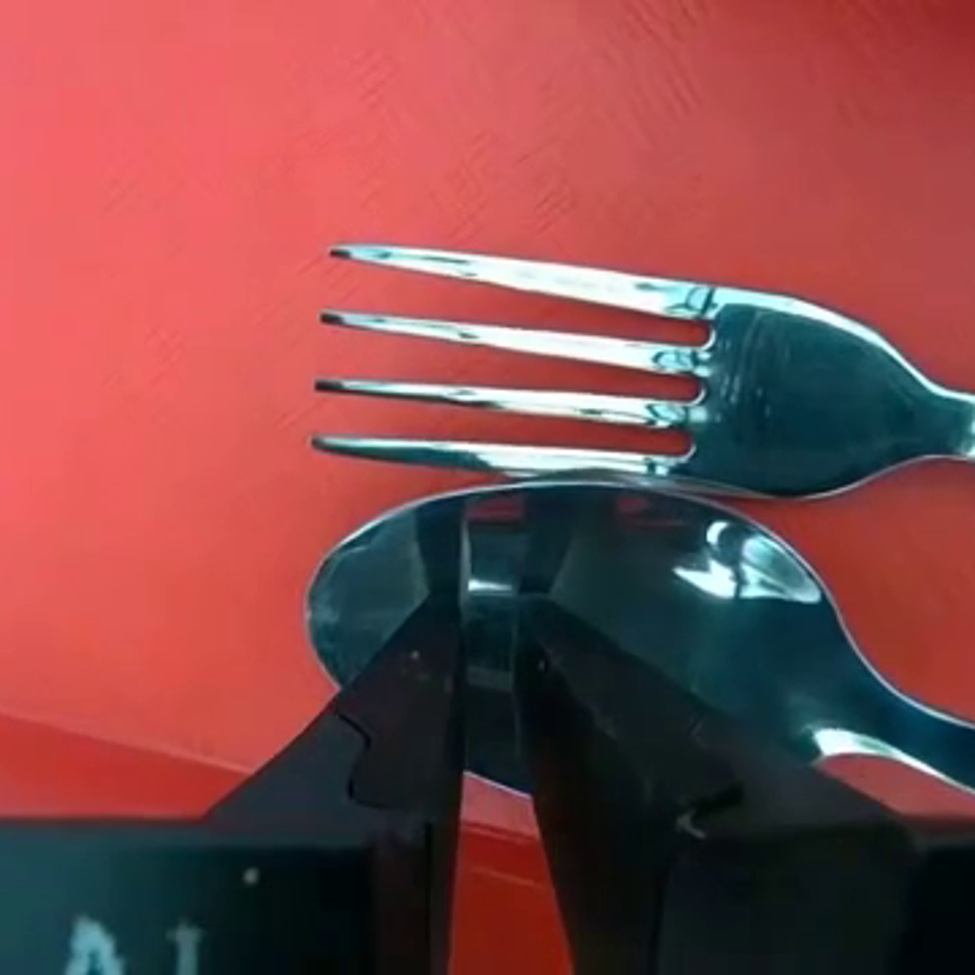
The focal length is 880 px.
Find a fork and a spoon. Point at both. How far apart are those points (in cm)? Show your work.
Fork: at (816, 410), depth ≈ 10.2 cm
Spoon: at (648, 559), depth ≈ 10.9 cm
Difference across the image ≈ 2.5 cm
Depth difference = 10.9 - 10.2 = 0.7 cm
Straight-line distance = √(difference across the image² + depth difference²) = √(2.5² + 0.7²) = 2.6 cm
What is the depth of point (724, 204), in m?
0.105
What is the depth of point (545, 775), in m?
0.091
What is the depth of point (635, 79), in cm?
10.5
